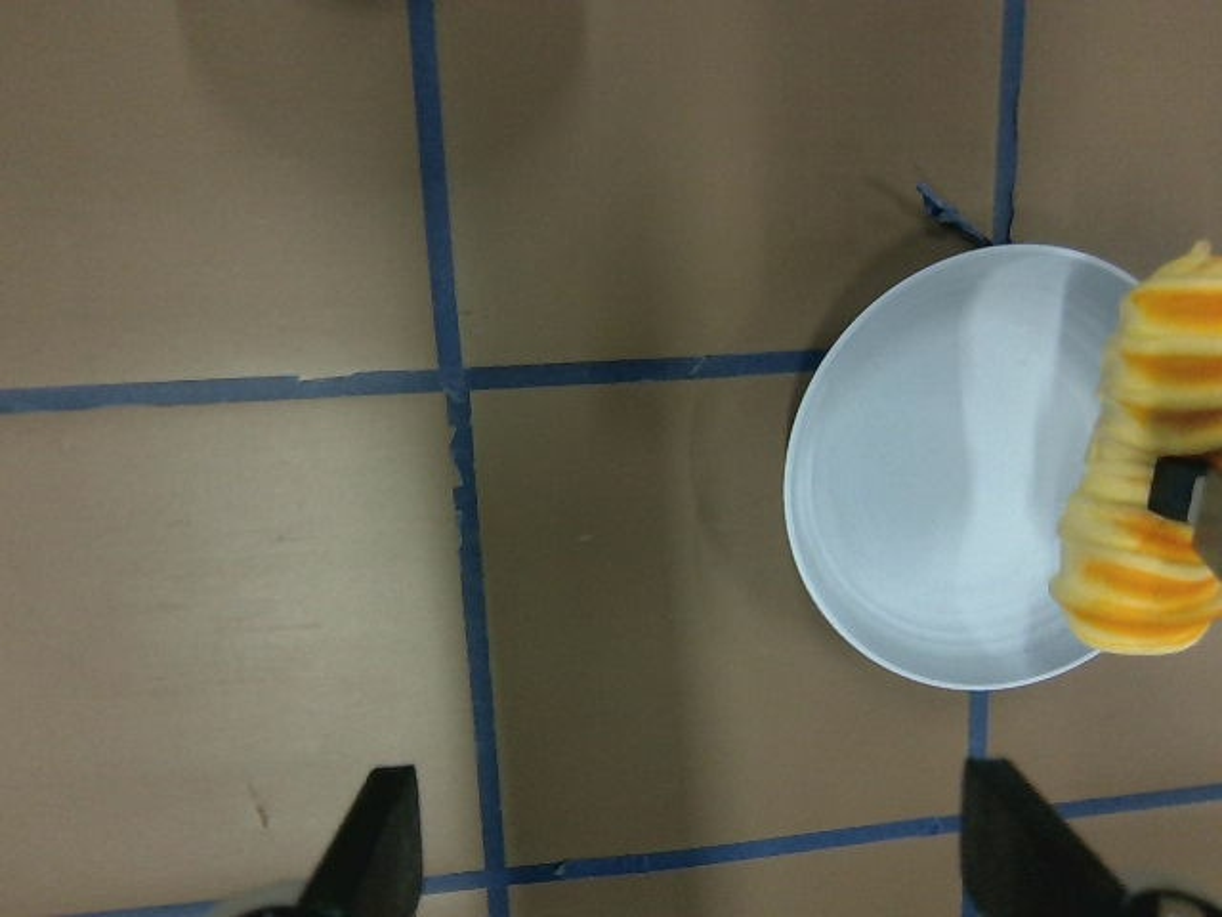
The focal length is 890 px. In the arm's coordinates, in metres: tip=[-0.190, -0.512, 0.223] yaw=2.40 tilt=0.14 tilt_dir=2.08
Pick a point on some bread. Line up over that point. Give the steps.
Bread: pixel (1135, 587)
Where the gripper would land: (577, 510)
Gap right in the picture ≈ 0.183 m
Gap up in the picture ≈ -0.013 m
Picture right, in the arm's axes = (cos(yaw), sin(yaw)) = (cos(2.40), sin(2.40)) = (-0.737, 0.675)
Picture up, in the arm's axes = (-sin(yaw), cos(yaw)) = (-0.675, -0.737)
Move = gap right · picture right + gap up · picture up = 0.183 · (-0.737, 0.675) + (-0.013) · (-0.675, -0.737) = (-0.126, 0.133) m
Target = tip + move = (-0.190, -0.512) + (-0.126, 0.133) = (-0.316, -0.379) m
Distance to move = √((-0.126)² + 0.133²) = 0.183 m
Lined up before the move (within 0.02 m)? 0.183 ≥ 0.02, so no
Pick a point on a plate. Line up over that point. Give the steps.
Plate: pixel (944, 425)
Where the gripper would land: (577, 510)
Gap right in the picture ≈ 0.167 m
Gap up in the picture ≈ 0.032 m
Picture right, in the arm's axes = (cos(yaw), sin(yaw)) = (cos(2.40), sin(2.40)) = (-0.737, 0.675)
Picture up, in the arm's axes = (-sin(yaw), cos(yaw)) = (-0.675, -0.737)
Move = gap right · picture right + gap up · picture up = 0.167 · (-0.737, 0.675) + 0.032 · (-0.675, -0.737) = (-0.145, 0.089) m
Target = tip + move = (-0.190, -0.512) + (-0.145, 0.089) = (-0.335, -0.423) m
Distance to move = √((-0.145)² + 0.089²) = 0.170 m
Lined up before the move (within 0.02 m)? 0.170 ≥ 0.02, so no
